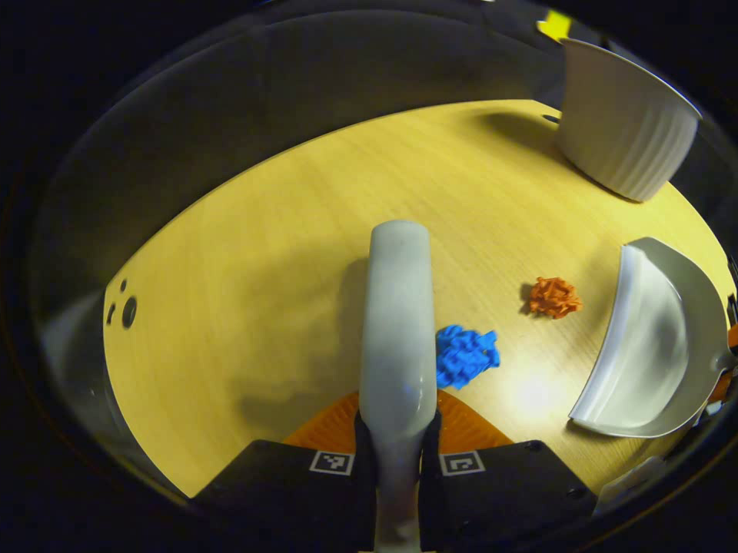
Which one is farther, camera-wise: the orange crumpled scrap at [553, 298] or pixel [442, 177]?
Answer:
Pixel [442, 177]
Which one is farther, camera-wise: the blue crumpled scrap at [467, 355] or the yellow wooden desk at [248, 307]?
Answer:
The yellow wooden desk
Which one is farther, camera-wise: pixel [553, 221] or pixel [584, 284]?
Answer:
Pixel [553, 221]
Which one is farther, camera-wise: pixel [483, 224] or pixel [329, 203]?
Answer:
Pixel [329, 203]
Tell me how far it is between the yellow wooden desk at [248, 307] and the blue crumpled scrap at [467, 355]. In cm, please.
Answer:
16.9 cm
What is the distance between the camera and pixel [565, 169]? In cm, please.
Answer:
21.3 cm
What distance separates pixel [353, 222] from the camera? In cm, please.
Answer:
21.2 cm
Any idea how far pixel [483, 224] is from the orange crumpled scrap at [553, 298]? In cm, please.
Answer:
9.3 cm
